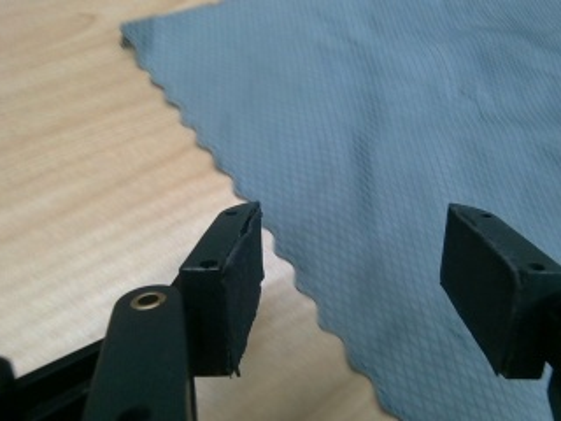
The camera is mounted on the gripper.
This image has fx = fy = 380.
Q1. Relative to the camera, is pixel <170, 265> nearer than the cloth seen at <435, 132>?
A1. Yes

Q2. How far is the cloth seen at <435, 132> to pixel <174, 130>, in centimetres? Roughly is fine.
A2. Somewhere around 11 cm.

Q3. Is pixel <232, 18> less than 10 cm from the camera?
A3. No

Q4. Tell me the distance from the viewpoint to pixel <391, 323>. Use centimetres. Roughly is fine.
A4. About 11 cm.

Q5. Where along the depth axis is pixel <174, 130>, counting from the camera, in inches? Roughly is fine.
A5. It's 6 in away.

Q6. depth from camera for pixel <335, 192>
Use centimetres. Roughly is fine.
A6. Its depth is about 14 cm.

